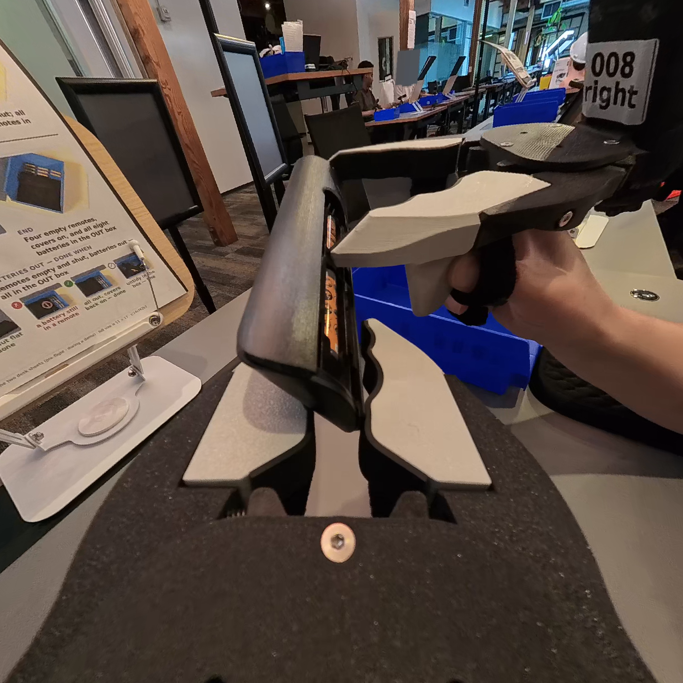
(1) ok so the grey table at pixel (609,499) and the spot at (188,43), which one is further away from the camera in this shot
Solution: spot at (188,43)
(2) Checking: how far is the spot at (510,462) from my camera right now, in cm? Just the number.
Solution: 7
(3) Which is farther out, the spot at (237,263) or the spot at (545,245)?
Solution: spot at (237,263)
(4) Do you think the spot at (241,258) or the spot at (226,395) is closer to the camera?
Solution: spot at (226,395)
